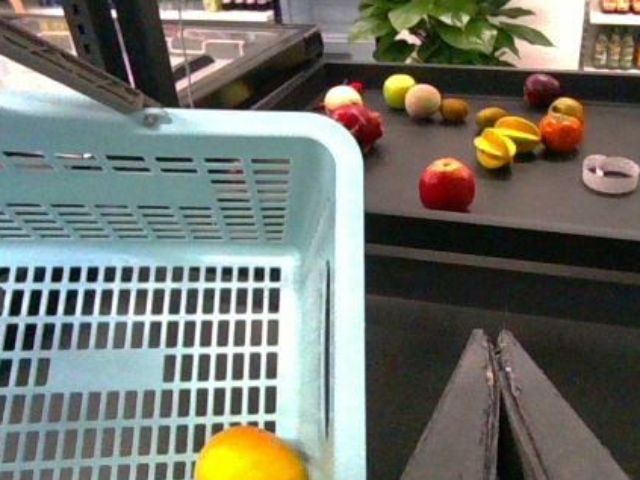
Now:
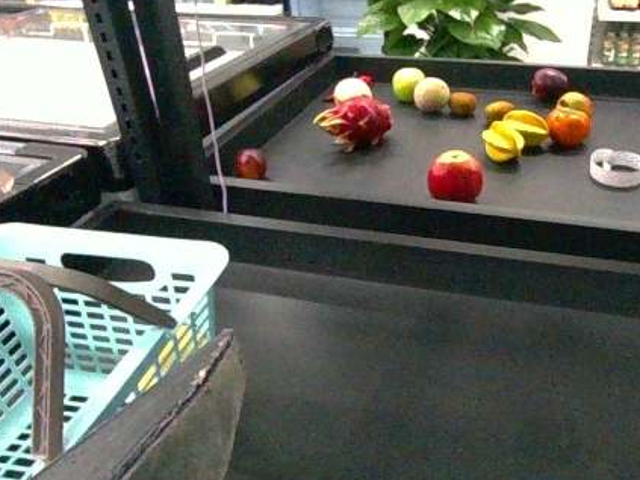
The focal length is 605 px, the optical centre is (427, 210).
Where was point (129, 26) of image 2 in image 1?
[112, 36]
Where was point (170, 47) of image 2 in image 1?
[154, 57]
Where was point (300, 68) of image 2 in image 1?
[290, 76]
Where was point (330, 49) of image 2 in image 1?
[321, 55]
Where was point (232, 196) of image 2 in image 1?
hidden
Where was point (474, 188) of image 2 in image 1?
[466, 197]
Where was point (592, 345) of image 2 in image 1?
[585, 357]
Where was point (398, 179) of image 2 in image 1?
[389, 188]
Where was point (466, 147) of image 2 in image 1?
[458, 155]
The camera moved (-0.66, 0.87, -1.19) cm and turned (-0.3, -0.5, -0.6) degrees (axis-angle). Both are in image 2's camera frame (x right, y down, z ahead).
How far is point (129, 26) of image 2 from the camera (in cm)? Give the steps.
In image 1: (112, 36)
Lens distortion: small
Without the rotation = (112, 36) rotated by (0.3, 0.5, 0.6) degrees = (120, 30)
Shift in x = 120 - 129 = -9 px, too small to triangulate
Depth ≈ 81.8 cm
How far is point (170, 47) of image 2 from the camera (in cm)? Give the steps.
In image 1: (154, 57)
Lens distortion: small
Without the rotation = (154, 57) rotated by (0.3, 0.5, 0.6) degrees = (162, 51)
Shift in x = 162 - 170 = -8 px, too small to triangulate
Depth ≈ 84.5 cm
